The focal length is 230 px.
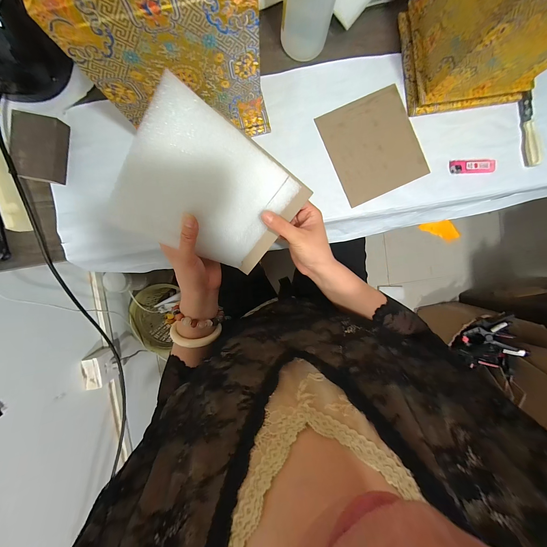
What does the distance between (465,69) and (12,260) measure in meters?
0.781

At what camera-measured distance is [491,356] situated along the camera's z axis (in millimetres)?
857

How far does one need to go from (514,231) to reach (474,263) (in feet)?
0.986

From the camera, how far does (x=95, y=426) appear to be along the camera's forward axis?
0.651 m

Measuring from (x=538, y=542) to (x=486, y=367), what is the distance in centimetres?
99.9

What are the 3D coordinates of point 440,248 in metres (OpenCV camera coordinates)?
(0.850, -0.129, 1.173)

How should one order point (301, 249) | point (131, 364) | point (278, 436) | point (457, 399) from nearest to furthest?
point (278, 436)
point (457, 399)
point (301, 249)
point (131, 364)

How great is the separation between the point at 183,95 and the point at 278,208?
16.1 cm

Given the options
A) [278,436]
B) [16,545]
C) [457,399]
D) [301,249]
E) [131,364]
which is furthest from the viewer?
[131,364]

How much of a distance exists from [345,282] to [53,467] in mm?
775

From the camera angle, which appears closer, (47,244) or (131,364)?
(47,244)

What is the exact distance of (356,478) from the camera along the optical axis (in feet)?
0.542

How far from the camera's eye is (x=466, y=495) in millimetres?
162

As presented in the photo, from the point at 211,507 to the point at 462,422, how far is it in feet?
0.703

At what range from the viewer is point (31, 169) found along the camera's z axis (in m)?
0.368

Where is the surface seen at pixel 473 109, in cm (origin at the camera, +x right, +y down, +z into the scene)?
(35.4, -29.0, 40.8)

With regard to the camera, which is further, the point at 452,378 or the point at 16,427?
the point at 16,427

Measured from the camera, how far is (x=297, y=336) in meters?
0.292

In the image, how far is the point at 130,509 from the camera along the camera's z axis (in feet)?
0.603

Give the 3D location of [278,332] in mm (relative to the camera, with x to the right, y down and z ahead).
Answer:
(7, 78, 306)

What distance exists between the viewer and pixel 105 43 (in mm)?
209

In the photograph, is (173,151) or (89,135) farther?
(89,135)

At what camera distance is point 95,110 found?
1.276ft
